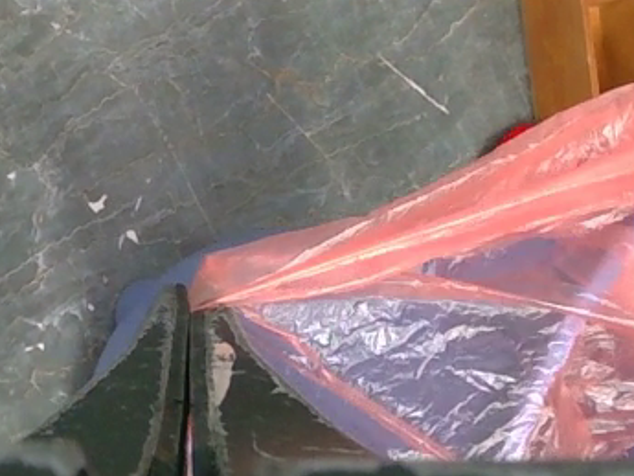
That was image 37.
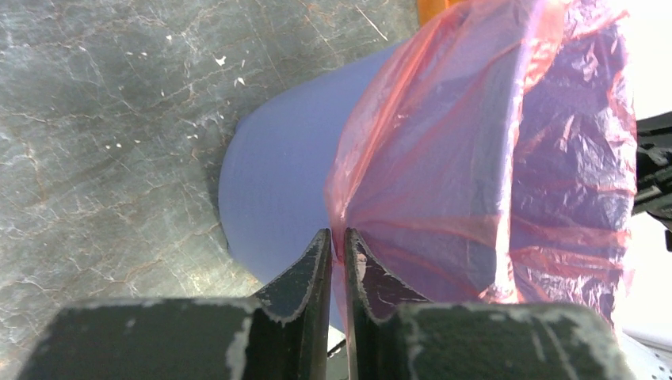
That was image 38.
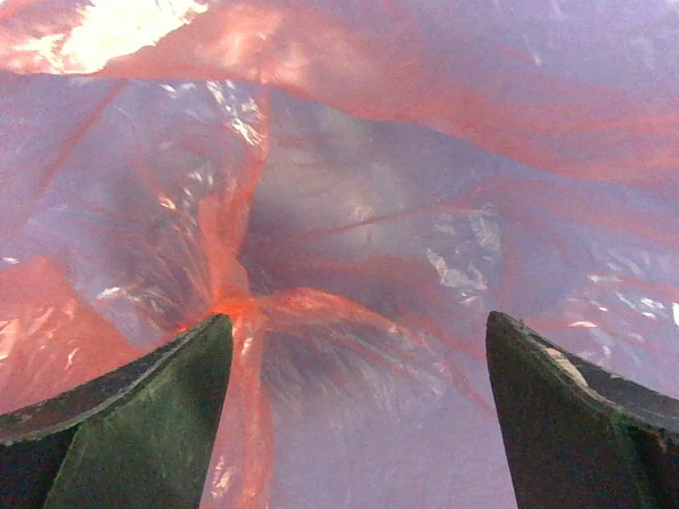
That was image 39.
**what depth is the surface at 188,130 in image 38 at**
12 in

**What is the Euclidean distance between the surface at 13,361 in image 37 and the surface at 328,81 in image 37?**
10 in

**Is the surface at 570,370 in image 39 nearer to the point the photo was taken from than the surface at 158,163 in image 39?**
yes

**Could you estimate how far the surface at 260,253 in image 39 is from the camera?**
8 in

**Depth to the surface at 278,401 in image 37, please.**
4 in

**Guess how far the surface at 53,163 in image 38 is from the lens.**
9 in

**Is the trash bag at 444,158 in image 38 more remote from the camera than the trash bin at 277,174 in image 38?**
no

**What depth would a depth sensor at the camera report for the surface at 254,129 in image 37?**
18 in

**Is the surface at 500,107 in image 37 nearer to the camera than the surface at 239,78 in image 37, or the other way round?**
the surface at 239,78 in image 37

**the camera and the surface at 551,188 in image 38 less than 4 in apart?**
no

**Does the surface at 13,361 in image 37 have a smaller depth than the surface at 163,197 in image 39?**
no

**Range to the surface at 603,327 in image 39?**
8 in

